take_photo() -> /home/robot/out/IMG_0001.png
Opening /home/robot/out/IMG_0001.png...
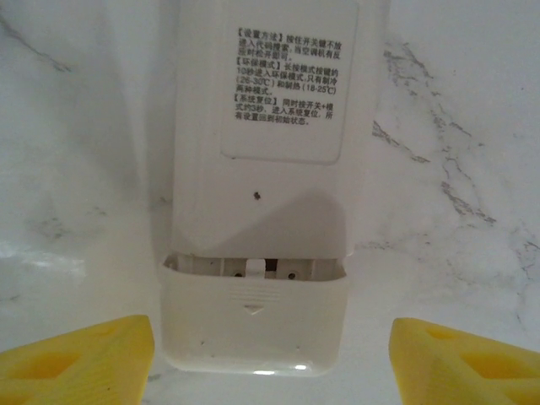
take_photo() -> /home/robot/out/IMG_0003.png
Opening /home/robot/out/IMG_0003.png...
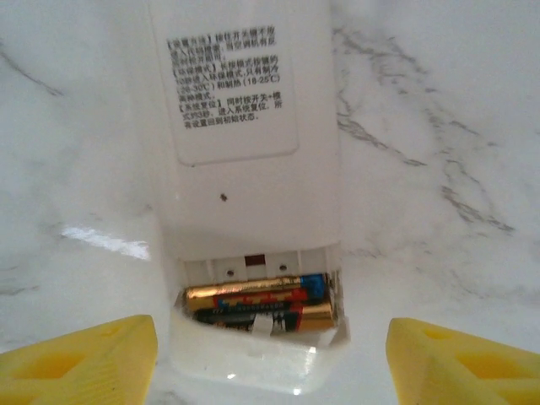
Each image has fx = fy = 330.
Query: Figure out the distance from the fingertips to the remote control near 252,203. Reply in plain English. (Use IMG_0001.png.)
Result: Roughly 37 mm.
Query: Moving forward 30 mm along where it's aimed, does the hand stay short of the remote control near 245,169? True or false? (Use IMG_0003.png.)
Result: False.
